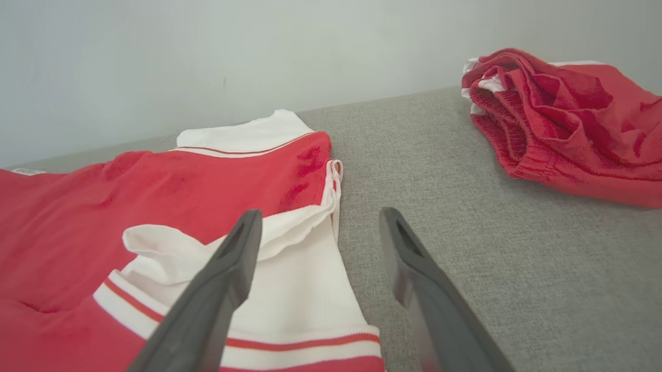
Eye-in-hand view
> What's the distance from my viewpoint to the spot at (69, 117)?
The spot at (69, 117) sits about 49.7cm away.
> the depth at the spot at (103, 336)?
Depth: 15.1cm.
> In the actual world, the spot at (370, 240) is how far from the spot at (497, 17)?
I get 41.6cm.
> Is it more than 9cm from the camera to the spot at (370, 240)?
Yes
